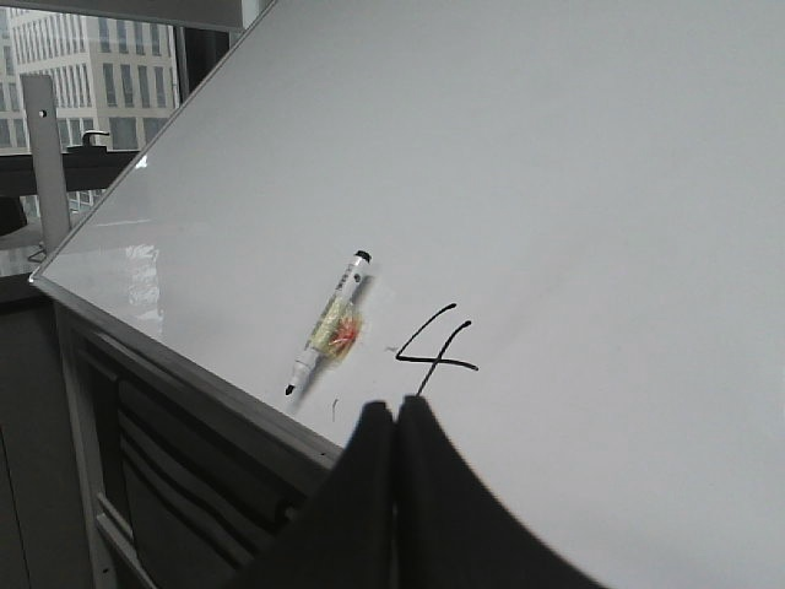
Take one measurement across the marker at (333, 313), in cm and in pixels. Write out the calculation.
Actual span ≈ 12.8 cm
Edge pixels: (291, 393), (367, 252)
Span in pixels = √((367 - 291)² + (393 - 252)²) = 160 px
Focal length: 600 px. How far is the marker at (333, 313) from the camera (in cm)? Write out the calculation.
Distance from the camera = focal length × actual span / span in pixels = 600 × 12.8 / 160 = 48.0 cm
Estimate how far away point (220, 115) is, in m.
0.861
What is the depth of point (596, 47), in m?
0.518
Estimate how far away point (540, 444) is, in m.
0.348
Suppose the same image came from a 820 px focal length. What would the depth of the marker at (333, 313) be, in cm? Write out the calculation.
Distance from the camera = focal length × actual span / span in pixels = 820 × 12.8 / 160 = 65.6 cm
